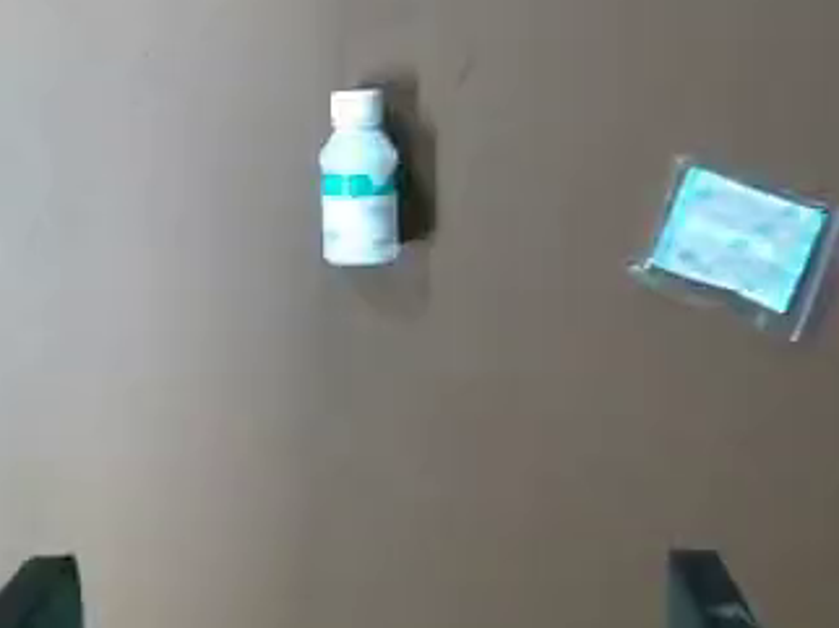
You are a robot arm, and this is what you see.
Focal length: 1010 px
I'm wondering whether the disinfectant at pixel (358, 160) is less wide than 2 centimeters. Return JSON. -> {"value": false}
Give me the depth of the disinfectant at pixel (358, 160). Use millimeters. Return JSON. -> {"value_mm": 579}
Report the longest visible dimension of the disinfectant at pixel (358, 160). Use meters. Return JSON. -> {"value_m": 0.101}
